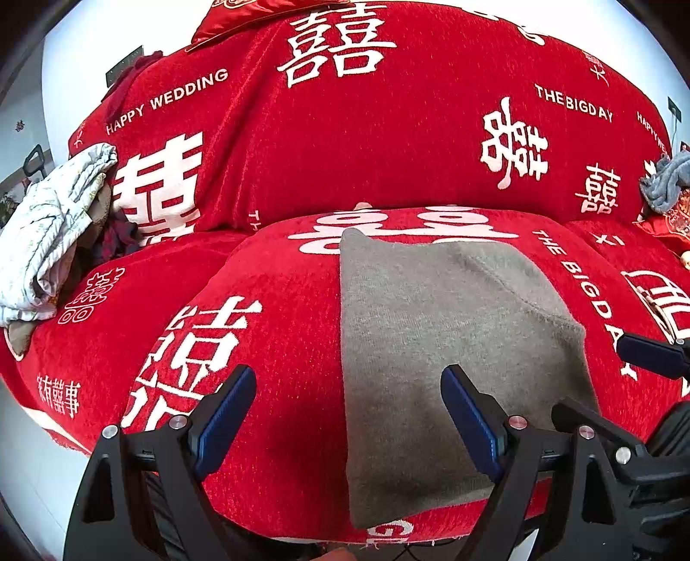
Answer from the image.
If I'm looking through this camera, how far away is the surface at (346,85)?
41.0 centimetres.
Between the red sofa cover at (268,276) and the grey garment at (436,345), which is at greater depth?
The red sofa cover.
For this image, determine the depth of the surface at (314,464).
17.5 centimetres.
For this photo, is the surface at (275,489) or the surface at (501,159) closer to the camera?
The surface at (275,489).
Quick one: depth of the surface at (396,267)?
25.4 centimetres.
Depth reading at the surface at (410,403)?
14.9 centimetres.
